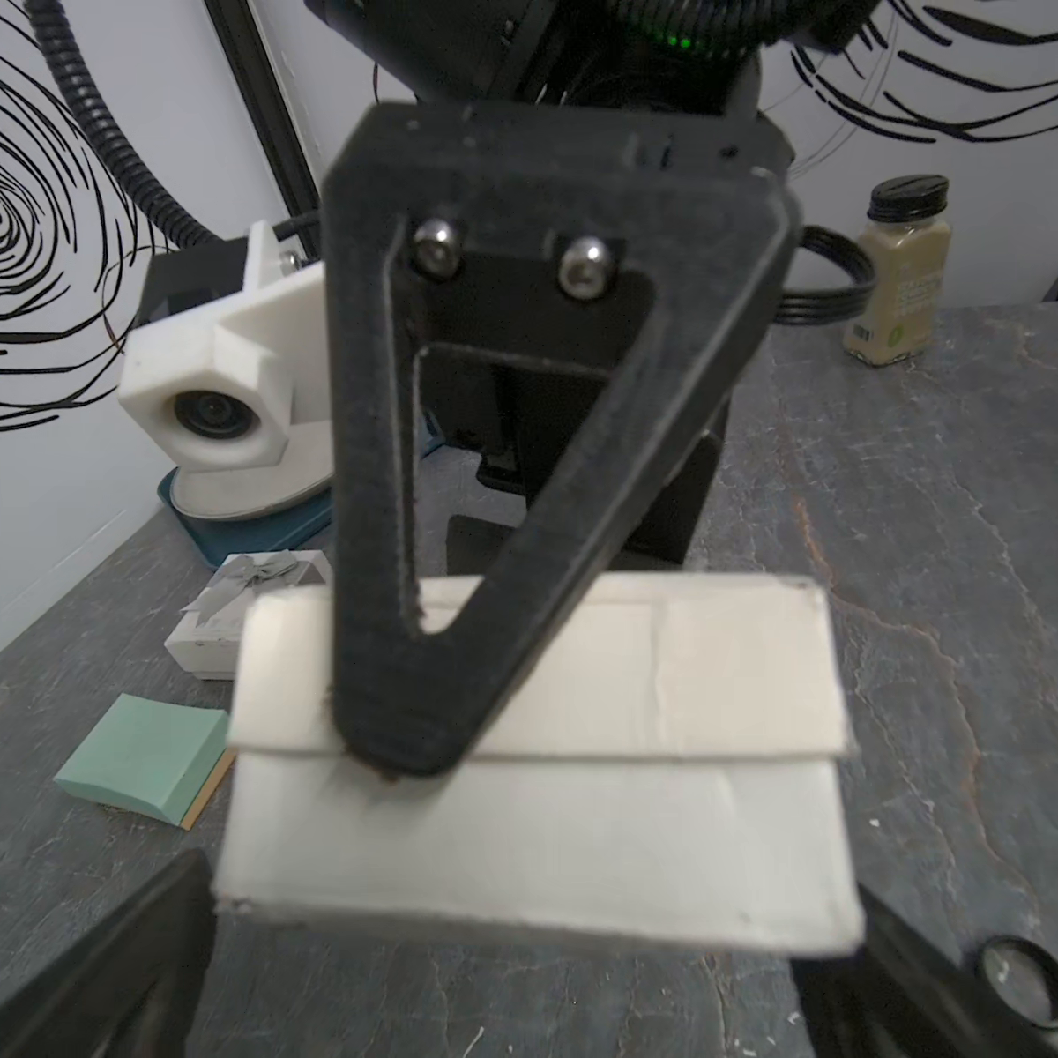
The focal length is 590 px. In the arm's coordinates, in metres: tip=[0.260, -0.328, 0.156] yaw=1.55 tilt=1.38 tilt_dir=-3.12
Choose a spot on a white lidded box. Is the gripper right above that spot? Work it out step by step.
White lidded box: at (532, 841)
Where the gripper would land: (504, 867)
Error right in the image ≈ 0.010 m
Error up in the image ≈ -0.011 m (measured parallel to the ground, though from here the point appears above the landing spot)
Image right, in the arm's axes = (cos(yaw), sin(yaw)) = (cos(1.55), sin(1.55)) = (0.021, 1.000)
Image up, in the arm's axes = (-sin(yaw), cos(yaw)) = (-1.000, 0.021)
Move = error right * image right + error up * image up = 0.010 * (0.021, 1.000) + (-0.011) * (-1.000, 0.021) = (0.011, 0.010) m
New position = tip + move = (0.260, -0.328) + (0.011, 0.010) = (0.271, -0.318) m
Distance to move = sqrt(0.011^2 + 0.010^2) = 0.015 m
Lined up (within 0.02 m)? 0.015 < 0.02, so yes
